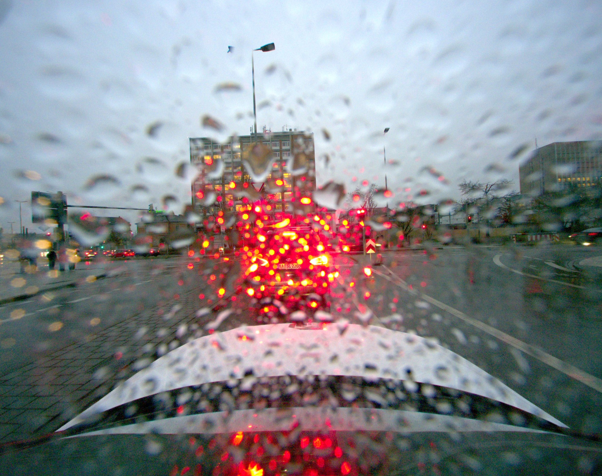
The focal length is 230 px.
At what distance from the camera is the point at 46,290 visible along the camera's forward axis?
8.71m

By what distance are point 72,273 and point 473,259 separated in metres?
27.2

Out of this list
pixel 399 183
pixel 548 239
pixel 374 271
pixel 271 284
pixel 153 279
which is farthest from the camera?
pixel 153 279

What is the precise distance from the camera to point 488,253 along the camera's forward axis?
1400cm

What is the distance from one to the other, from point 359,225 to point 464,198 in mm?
44449

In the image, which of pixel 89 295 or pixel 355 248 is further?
pixel 355 248

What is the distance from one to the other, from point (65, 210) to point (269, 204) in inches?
719

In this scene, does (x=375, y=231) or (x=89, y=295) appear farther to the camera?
(x=375, y=231)

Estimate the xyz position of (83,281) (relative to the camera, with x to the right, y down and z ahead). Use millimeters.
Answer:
(-9975, 1980, 10639)

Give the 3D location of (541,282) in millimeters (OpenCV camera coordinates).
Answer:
(7352, 1331, 6867)

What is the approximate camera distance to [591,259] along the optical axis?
10.00 metres

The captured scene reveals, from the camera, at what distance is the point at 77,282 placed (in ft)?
34.1

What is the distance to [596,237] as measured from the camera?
1839cm

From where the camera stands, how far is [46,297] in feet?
24.6

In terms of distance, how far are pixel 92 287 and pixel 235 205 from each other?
6.85m

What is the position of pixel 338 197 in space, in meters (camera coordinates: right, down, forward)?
(2.62, -2.78, 15.67)

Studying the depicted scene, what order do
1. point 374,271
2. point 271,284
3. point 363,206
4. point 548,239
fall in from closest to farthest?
point 271,284 → point 374,271 → point 363,206 → point 548,239

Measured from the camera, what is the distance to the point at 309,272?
4.82m

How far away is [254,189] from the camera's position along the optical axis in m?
12.8

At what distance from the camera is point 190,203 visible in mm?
77979

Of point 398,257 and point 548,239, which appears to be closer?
point 398,257

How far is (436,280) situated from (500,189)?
51.0m

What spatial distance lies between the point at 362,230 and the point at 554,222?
232 ft
